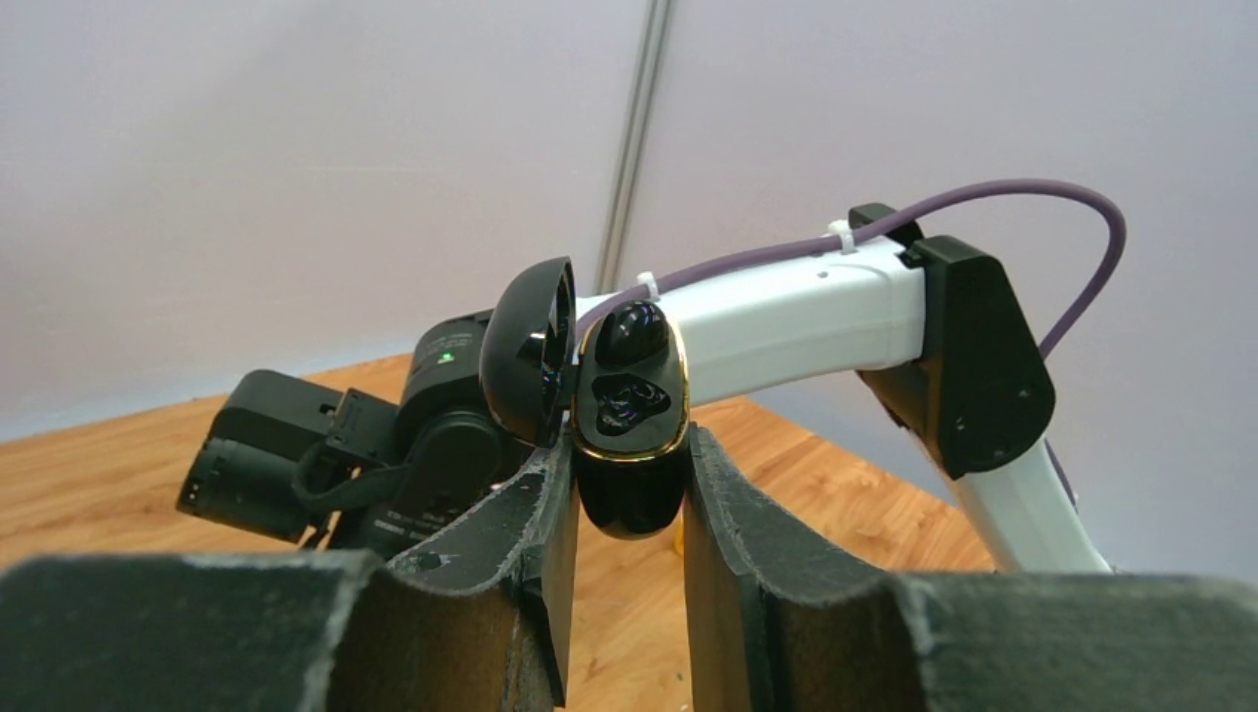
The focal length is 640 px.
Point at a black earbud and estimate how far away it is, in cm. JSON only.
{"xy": [635, 325], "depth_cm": 13.3}
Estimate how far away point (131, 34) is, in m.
0.53
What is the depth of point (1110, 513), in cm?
72.1
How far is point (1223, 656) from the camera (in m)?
0.03
